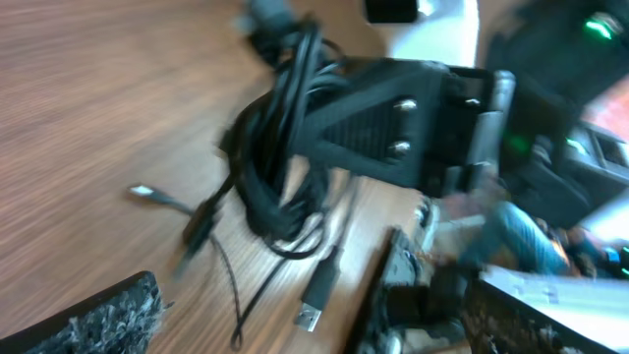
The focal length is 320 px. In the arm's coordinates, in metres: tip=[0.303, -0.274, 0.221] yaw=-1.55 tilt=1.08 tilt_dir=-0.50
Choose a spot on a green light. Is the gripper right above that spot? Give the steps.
Green light: at (593, 25)
Spot straight below the gripper: (110, 305)
Error right in the image ~ 0.120 m
Error up in the image ~ 0.136 m
Image right, in the arm's axes = (cos(yaw), sin(yaw)) = (cos(-1.55), sin(-1.55)) = (0.021, -1.000)
Image up, in the arm's axes = (-sin(yaw), cos(yaw)) = (1.000, 0.021)
Move = error right * image right + error up * image up = 0.120 * (0.021, -1.000) + 0.136 * (1.000, 0.021) = (0.139, -0.117) m
New position = tip + move = (0.303, -0.274) + (0.139, -0.117) = (0.442, -0.391) m
Length of the move = sqrt(0.139**2 + (-0.117)**2) = 0.182 m
Lined up (within 0.02 m)? 0.182 >= 0.02, so no
